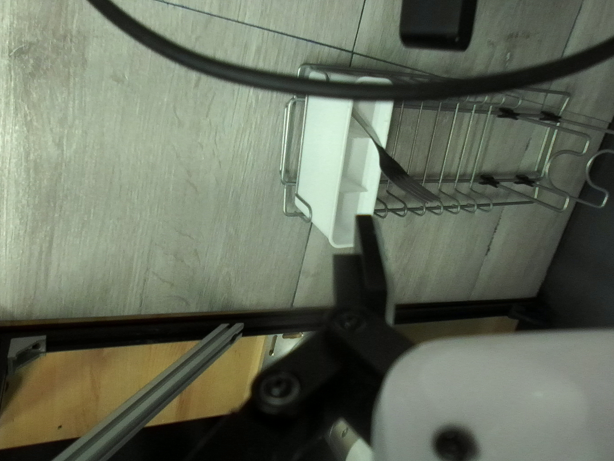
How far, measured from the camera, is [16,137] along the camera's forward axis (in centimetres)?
38.6

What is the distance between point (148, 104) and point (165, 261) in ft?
0.524

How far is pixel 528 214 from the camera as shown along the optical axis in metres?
0.693

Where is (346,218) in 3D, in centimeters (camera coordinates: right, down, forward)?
(3.9, -1.2, 45.6)

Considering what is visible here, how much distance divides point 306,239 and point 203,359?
0.577 ft

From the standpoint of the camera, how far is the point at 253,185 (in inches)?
19.22

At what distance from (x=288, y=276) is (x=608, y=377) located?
1.602 ft

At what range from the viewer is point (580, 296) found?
2.464ft

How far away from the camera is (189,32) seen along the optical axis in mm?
404

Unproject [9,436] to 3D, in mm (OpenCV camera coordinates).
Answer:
(-312, 216, 493)

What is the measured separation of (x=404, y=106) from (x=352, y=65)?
0.083m

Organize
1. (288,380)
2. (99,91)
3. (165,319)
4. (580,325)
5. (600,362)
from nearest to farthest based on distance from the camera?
(600,362), (288,380), (99,91), (165,319), (580,325)

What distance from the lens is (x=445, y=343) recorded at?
0.082 meters

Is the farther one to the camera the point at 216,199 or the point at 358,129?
the point at 216,199

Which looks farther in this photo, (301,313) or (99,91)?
(301,313)

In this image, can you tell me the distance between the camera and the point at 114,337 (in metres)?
0.474

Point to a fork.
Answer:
(405, 177)

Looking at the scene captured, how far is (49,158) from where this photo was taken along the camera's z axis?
1.317 ft
